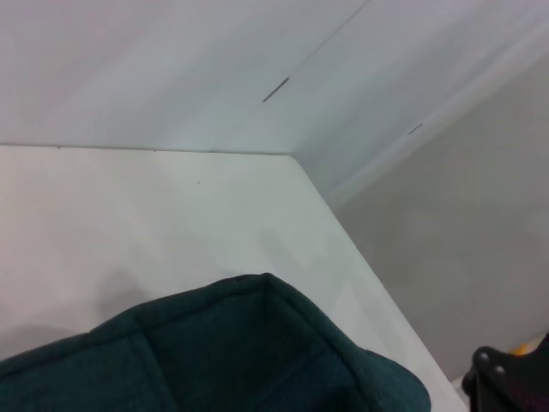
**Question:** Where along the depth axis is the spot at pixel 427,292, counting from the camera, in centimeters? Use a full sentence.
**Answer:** The distance from the camera to the spot at pixel 427,292 is 152 centimeters.

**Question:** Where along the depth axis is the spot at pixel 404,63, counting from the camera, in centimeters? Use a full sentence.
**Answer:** The distance from the camera to the spot at pixel 404,63 is 79 centimeters.

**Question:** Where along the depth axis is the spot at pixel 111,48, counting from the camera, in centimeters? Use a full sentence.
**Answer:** The distance from the camera to the spot at pixel 111,48 is 40 centimeters.

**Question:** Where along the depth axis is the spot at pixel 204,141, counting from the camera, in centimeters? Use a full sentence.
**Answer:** The distance from the camera to the spot at pixel 204,141 is 65 centimeters.

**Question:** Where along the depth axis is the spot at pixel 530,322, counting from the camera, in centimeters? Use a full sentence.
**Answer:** The distance from the camera to the spot at pixel 530,322 is 144 centimeters.

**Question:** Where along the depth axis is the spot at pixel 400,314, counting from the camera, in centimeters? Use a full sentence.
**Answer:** The distance from the camera to the spot at pixel 400,314 is 88 centimeters.

